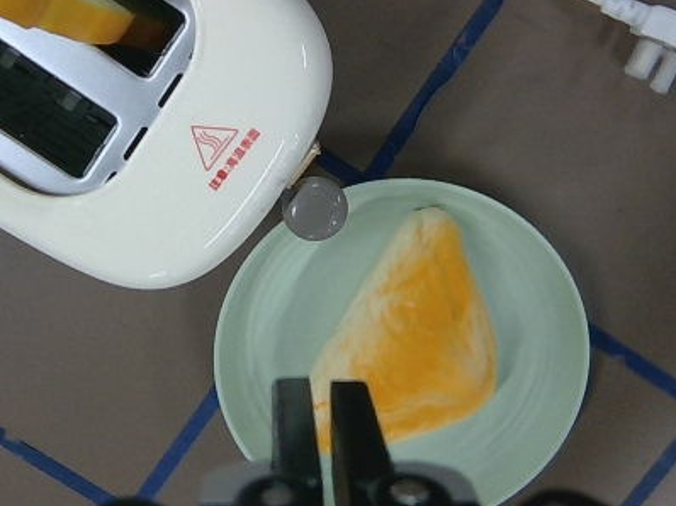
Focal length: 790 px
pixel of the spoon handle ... Not in view.
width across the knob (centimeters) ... 2.4
